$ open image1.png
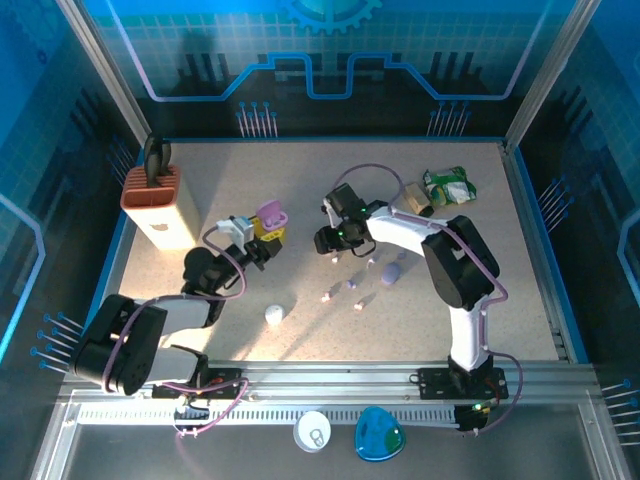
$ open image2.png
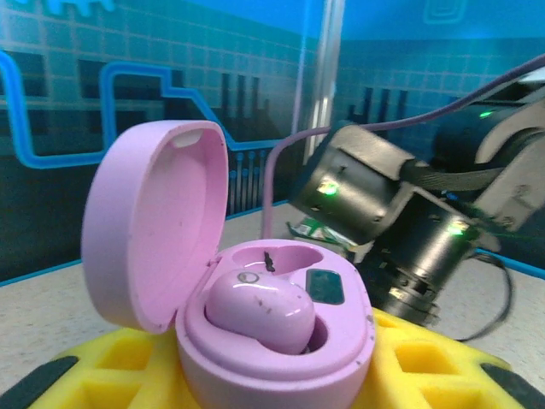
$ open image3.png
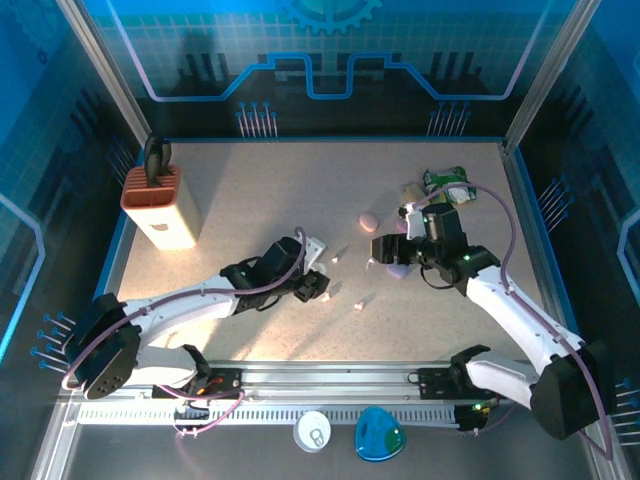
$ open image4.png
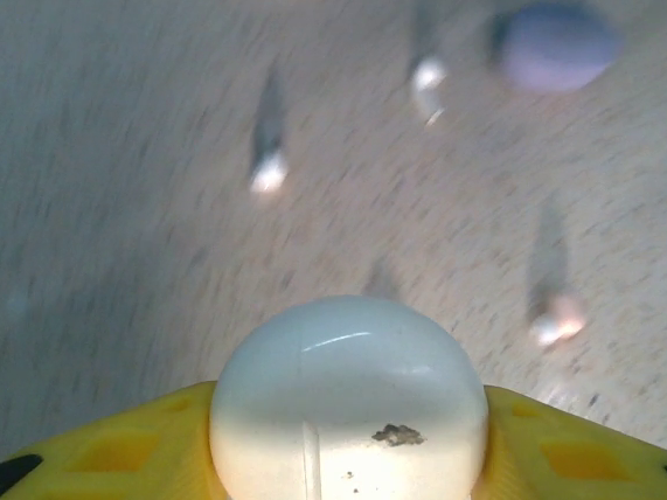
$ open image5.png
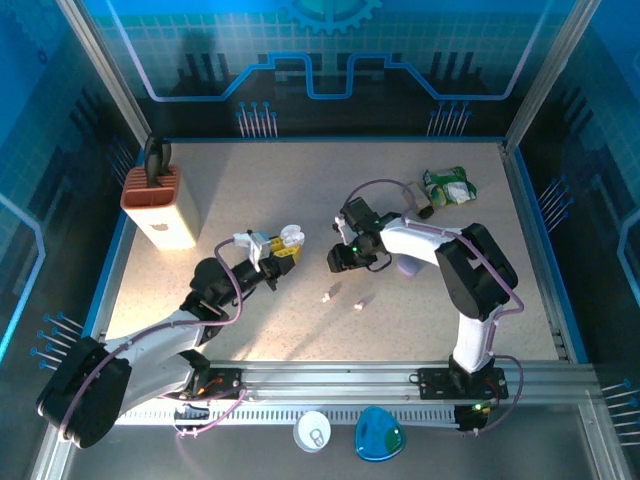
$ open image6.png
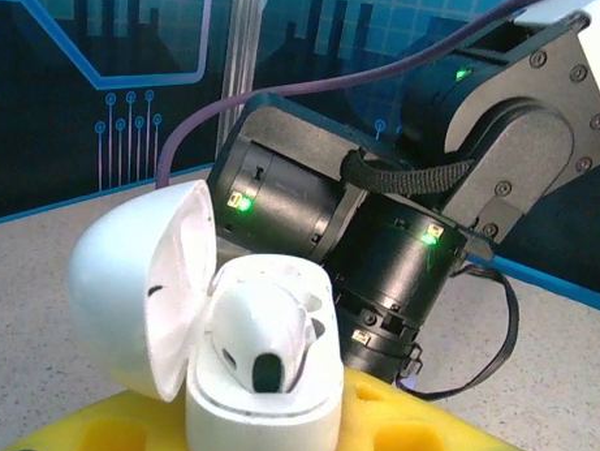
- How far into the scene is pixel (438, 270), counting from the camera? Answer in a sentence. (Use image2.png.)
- The depth is 21.2 cm.
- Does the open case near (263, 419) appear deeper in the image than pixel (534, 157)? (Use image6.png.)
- no
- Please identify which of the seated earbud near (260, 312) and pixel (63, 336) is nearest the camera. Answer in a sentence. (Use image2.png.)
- It looks like the seated earbud near (260, 312) is nearer.
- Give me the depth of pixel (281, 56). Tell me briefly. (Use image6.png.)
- 85.5 cm, roughly.
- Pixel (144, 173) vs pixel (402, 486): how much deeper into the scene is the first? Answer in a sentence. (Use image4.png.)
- Pixel (144, 173) is farther by 13.1 cm.
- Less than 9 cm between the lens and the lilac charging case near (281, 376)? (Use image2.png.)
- yes
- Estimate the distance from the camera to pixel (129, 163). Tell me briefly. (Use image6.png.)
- Around 76.7 cm.
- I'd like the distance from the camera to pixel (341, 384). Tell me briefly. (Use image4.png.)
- Looks like 7.0 cm.
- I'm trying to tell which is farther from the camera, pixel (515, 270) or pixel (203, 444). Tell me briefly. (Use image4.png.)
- Farther: pixel (515, 270)
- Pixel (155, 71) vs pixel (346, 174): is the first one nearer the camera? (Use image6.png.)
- no
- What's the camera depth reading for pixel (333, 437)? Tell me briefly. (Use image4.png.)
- Looks like 7.1 cm.
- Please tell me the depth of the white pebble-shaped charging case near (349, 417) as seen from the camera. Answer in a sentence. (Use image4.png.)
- I'd estimate 7.1 cm.
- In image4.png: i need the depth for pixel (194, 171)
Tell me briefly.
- 20.7 cm or so.
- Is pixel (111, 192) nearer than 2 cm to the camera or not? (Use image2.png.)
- no
